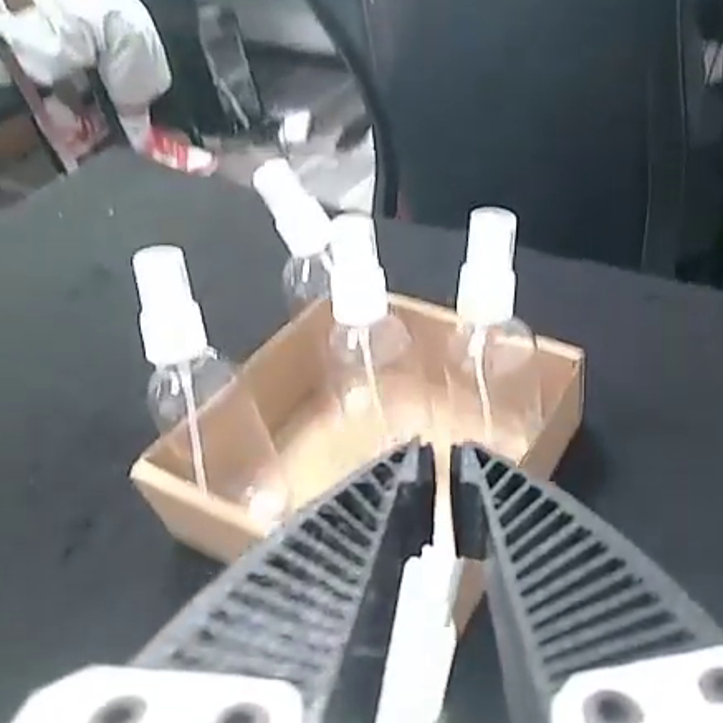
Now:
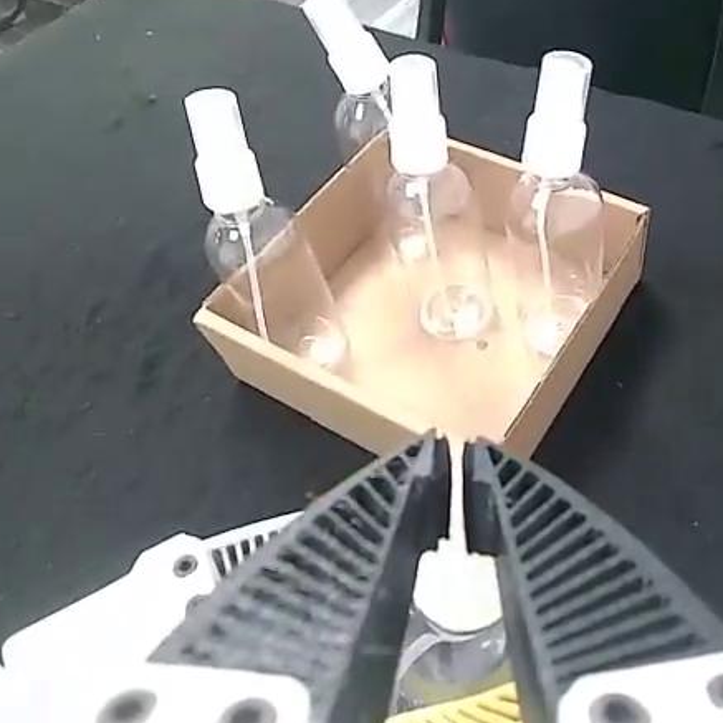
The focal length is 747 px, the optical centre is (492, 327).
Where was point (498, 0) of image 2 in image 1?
[445, 180]
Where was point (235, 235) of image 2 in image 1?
[177, 387]
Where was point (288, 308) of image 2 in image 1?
[230, 462]
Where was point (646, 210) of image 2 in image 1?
[580, 357]
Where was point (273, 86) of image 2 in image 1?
[228, 255]
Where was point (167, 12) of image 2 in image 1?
[130, 192]
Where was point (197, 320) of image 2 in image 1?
[134, 475]
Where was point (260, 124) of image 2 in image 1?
[213, 290]
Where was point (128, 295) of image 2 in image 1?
[66, 458]
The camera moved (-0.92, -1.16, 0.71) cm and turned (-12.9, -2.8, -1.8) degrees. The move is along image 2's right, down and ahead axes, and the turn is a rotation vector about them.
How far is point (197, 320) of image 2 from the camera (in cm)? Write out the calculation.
In image 1: (134, 475)
Lens distortion: small
Without the rotation = (134, 475) rotated by (12.9, 2.8, 1.8) degrees = (182, 293)
Disparity in y = 293 - 320 = -27 px
Pixels from centre = 293 - 327 = -34 px
Depth = (focal length · move down - pixels from centre · move ahead) / disparity = (747 · (-1.16) - (-34) · 0.71) / (-27) = (-866.52 - (-24.14)) / (-27) = -842.38 / (-27) = 31.2 cm
